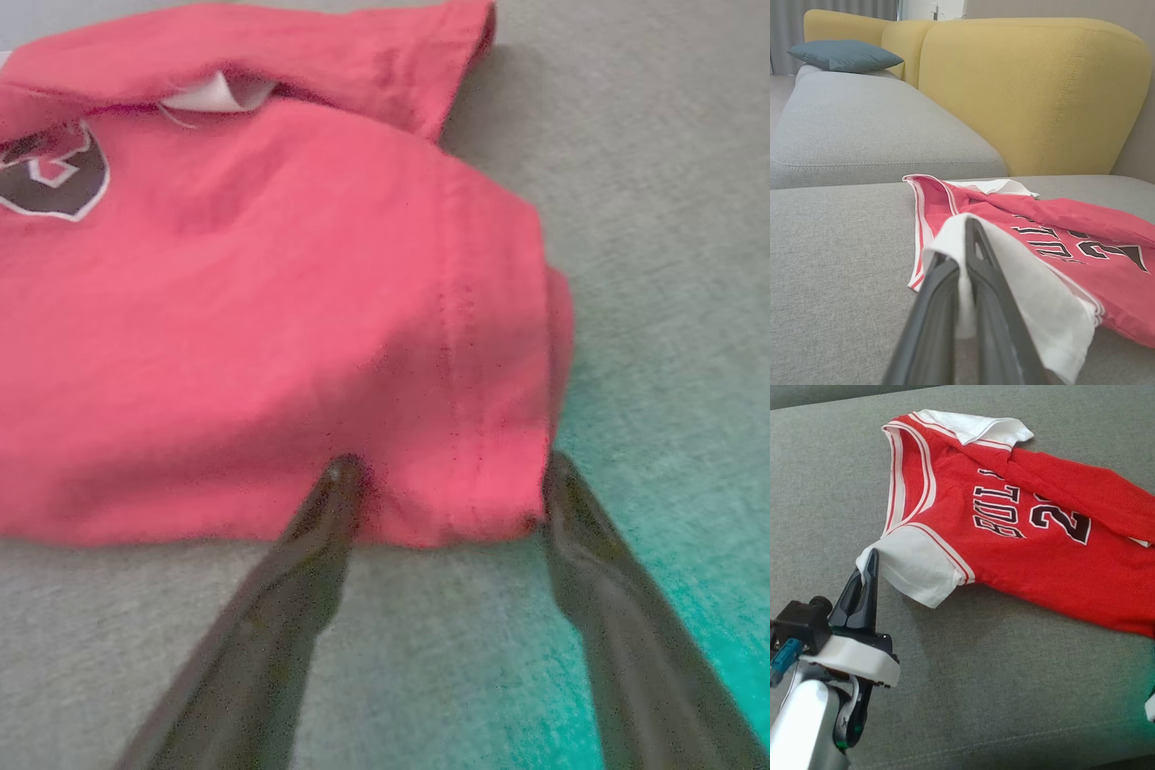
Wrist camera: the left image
<question>camera to the point at x=68, y=706 distance pls
Answer in a sentence.</question>
<answer>The camera is 98 millimeters from the point at x=68, y=706.</answer>
<question>So how far away from us is the point at x=243, y=716 in this picture? Tell me briefly.</question>
<answer>60 millimeters.</answer>
<question>Kindly provide the distance between the cloth at pixel x=130, y=342 and the point at x=305, y=485. Tell me briefly.</question>
<answer>roughly 56 millimeters</answer>
<question>How far is the cloth at pixel x=130, y=342 from where the picture was taken? Answer in a sentence.</question>
<answer>It's 127 millimeters away.</answer>
